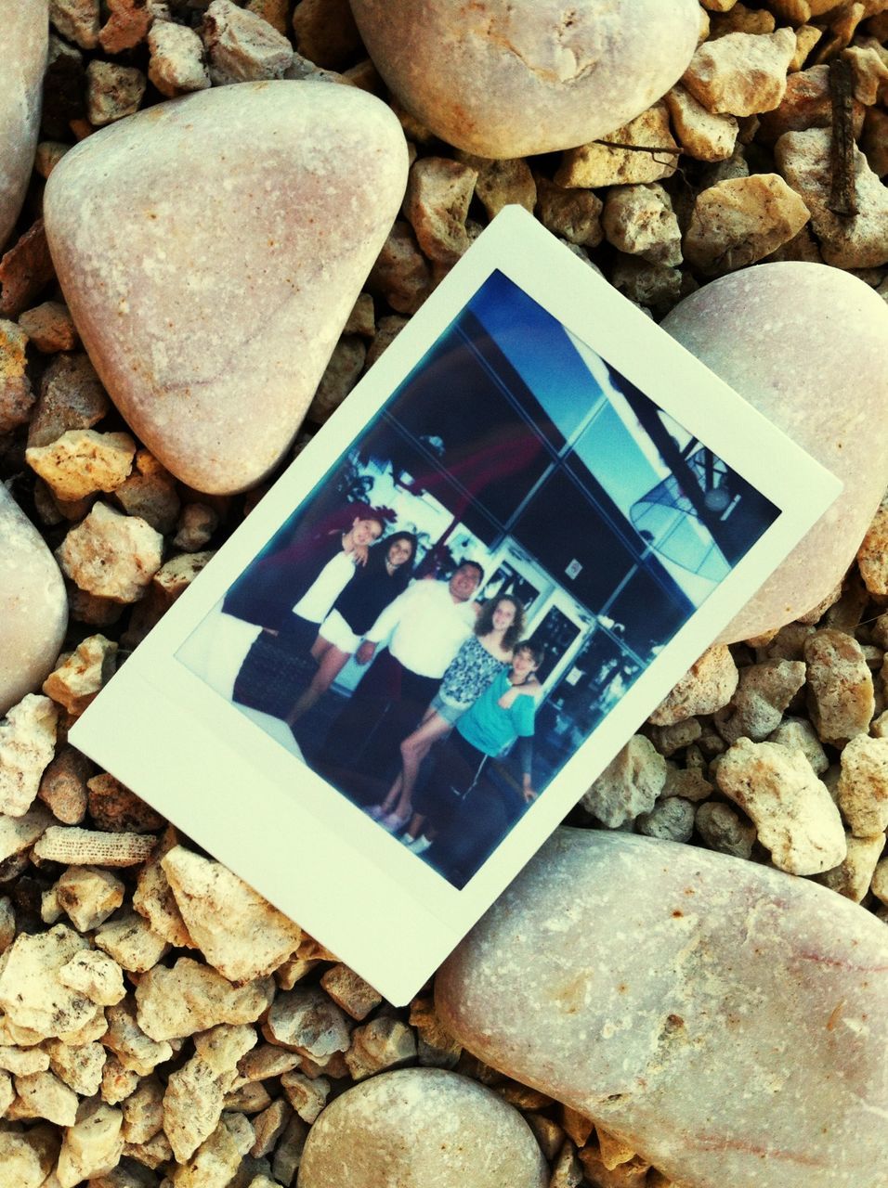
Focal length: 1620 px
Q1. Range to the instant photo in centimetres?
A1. 20.6 cm

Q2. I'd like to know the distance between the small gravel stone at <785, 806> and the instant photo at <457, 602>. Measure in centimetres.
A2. 5.1 cm

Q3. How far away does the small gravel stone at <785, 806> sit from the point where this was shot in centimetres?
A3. 21.1 cm

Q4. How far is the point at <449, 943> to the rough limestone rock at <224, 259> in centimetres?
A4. 9.0 cm

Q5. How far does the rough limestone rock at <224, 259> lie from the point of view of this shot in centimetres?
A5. 19.7 cm

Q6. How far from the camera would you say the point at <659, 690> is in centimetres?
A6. 20.8 cm

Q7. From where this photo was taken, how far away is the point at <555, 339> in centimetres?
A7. 20.5 cm

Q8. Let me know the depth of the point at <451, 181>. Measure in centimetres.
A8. 20.7 cm

